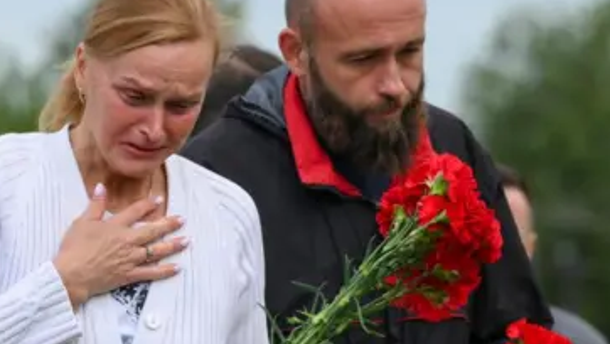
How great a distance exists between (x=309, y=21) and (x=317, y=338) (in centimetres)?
147

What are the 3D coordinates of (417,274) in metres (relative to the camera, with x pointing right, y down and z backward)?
(0.19, 0.18, -8.20)

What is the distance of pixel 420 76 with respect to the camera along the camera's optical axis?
9154 mm

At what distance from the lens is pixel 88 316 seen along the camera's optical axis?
25.2 ft

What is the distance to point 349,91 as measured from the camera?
9.15 metres

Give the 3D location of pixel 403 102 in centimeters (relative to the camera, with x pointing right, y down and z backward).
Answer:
(19, -13, -905)

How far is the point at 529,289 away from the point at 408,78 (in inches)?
31.6

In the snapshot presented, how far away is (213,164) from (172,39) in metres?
1.72

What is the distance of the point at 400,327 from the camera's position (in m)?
9.24

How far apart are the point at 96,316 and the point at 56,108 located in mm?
916

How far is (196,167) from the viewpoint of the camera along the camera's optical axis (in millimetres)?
8382

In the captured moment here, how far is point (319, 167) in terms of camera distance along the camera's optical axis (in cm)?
936

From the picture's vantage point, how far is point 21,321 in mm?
7451

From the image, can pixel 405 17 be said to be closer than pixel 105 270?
No

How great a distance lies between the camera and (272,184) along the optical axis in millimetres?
9407

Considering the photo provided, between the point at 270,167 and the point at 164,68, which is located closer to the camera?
the point at 164,68

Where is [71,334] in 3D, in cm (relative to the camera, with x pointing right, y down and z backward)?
(-37, 26, -752)

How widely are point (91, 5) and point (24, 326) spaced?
881 millimetres

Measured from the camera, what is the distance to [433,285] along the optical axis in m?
8.25

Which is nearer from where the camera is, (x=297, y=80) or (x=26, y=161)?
(x=26, y=161)

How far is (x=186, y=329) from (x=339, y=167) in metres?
1.67
